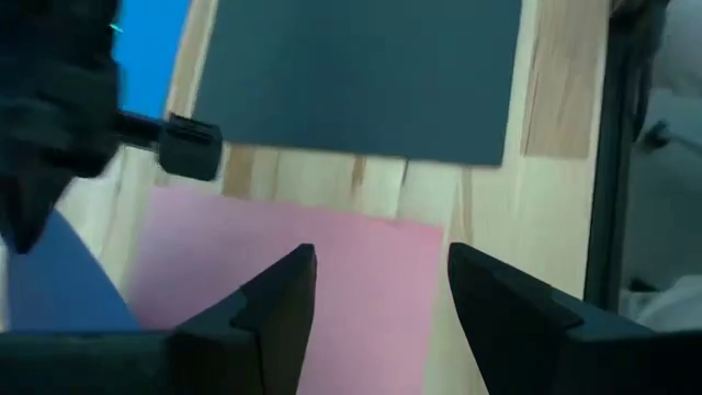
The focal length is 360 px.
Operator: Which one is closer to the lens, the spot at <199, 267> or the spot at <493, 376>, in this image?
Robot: The spot at <493, 376>.
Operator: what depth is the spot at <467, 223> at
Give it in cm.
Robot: Roughly 27.5 centimeters.
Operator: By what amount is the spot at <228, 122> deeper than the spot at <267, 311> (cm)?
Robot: Roughly 29.2 centimeters.
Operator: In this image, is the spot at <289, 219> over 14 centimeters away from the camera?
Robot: Yep.
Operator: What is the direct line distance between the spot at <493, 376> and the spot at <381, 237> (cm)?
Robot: Roughly 21.3 centimeters.
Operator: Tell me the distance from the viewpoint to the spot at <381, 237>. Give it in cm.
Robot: Roughly 29.3 centimeters.
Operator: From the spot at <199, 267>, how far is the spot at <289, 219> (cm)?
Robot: Roughly 10.4 centimeters.
